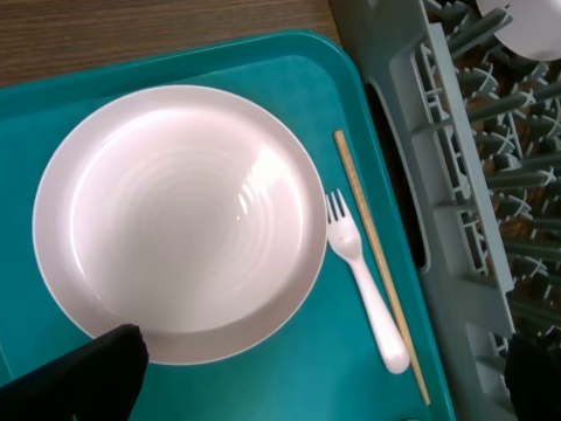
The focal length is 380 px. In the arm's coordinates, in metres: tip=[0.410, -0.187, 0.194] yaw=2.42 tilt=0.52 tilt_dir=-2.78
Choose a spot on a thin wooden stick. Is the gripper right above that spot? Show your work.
Thin wooden stick: at (343, 146)
Going straight down, the gripper lands at: (257, 257)
Offset right in the image ≈ 0.063 m
Offset up in the image ≈ 0.084 m
Image right, in the arm's axes = (cos(yaw), sin(yaw)) = (cos(2.42), sin(2.42)) = (-0.751, 0.661)
Image up, in the arm's axes = (-sin(yaw), cos(yaw)) = (-0.661, -0.751)
Move = offset right * image right + offset up * image up = 0.063 * (-0.751, 0.661) + 0.084 * (-0.661, -0.751) = (-0.103, -0.021) m
Goal = tip + move = (0.410, -0.187) + (-0.103, -0.021) = (0.307, -0.208) m
Distance to move = sqrt((-0.103)^2 + (-0.021)^2) = 0.105 m
Lined up (within 0.02 m)? 0.105 >= 0.02, so no
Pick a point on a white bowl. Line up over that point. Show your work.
White bowl: at (179, 215)
Going straight down, the gripper lands at: (257, 257)
Offset right in the image ≈ -0.055 m
Offset up in the image ≈ 0.029 m
Image right, in the arm's axes = (cos(yaw), sin(yaw)) = (cos(2.42), sin(2.42)) = (-0.751, 0.661)
Image up, in the arm's axes = (-sin(yaw), cos(yaw)) = (-0.661, -0.751)
Move = offset right * image right + offset up * image up = -0.055 * (-0.751, 0.661) + 0.029 * (-0.661, -0.751) = (0.022, -0.058) m
Goal = tip + move = (0.410, -0.187) + (0.022, -0.058) = (0.432, -0.245) m
Distance to move = sqrt(0.022^2 + (-0.058)^2) = 0.062 m
Lined up already (within 0.02 m)? 0.062 >= 0.02, so no
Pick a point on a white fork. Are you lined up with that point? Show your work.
White fork: at (343, 233)
Going straight down, the gripper lands at: (257, 257)
Offset right in the image ≈ 0.064 m
Offset up in the image ≈ 0.018 m
Image right, in the arm's axes = (cos(yaw), sin(yaw)) = (cos(2.42), sin(2.42)) = (-0.751, 0.661)
Image up, in the arm's axes = (-sin(yaw), cos(yaw)) = (-0.661, -0.751)
Move = offset right * image right + offset up * image up = 0.064 * (-0.751, 0.661) + 0.018 * (-0.661, -0.751) = (-0.060, 0.029) m
Goal = tip + move = (0.410, -0.187) + (-0.060, 0.029) = (0.350, -0.158) m
Distance to move = sqrt((-0.060)^2 + 0.029^2) = 0.067 m
Lined up (within 0.02 m)? 0.067 >= 0.02, so no
